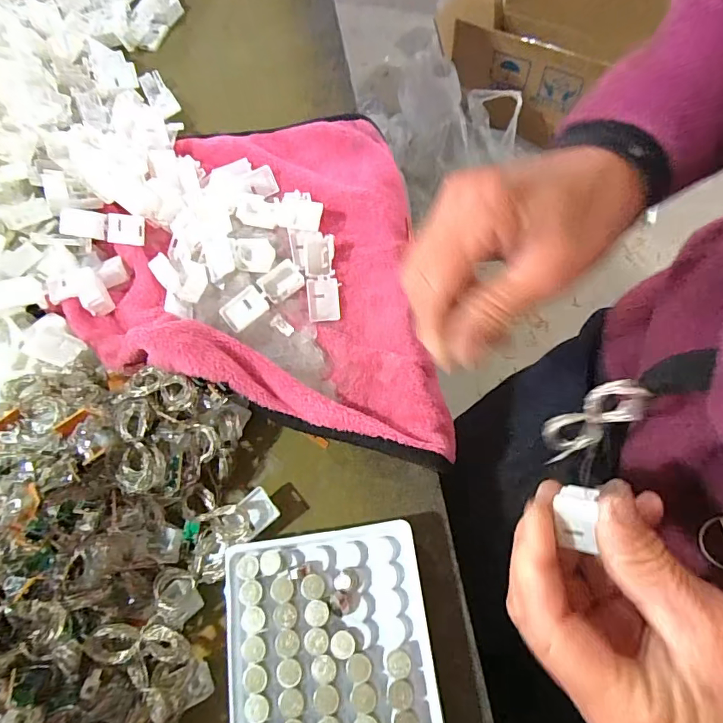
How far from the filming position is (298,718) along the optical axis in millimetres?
205

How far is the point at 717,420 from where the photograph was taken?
22.3 centimetres

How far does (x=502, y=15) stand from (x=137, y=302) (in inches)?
46.29

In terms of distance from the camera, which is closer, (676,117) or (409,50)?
(676,117)

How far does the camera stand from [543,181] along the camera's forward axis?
0.678ft

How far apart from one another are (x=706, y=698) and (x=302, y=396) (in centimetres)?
20.6

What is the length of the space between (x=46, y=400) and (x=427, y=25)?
5.135 feet

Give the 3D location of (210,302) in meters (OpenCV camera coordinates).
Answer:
(-0.097, -0.038, 0.300)

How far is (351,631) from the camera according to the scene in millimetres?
216

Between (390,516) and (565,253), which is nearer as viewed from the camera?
(565,253)

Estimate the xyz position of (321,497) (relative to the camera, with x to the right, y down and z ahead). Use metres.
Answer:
(-0.022, 0.076, 0.261)

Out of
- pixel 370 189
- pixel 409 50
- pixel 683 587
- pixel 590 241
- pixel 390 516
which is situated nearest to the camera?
pixel 683 587

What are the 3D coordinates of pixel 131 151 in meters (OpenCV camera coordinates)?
(-0.159, -0.145, 0.322)

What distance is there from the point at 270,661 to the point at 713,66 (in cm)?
34.4

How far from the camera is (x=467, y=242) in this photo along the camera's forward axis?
0.212 m

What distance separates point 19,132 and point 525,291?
33.5 centimetres

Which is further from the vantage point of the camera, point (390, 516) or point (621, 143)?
point (390, 516)

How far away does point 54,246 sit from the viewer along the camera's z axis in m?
0.301

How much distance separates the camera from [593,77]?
90.8 centimetres

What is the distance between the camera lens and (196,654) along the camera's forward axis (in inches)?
9.42

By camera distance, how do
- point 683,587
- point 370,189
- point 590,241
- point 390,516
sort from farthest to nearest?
point 370,189 > point 390,516 > point 590,241 > point 683,587

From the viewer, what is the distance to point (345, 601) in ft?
0.708

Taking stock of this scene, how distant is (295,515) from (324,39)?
0.382 m
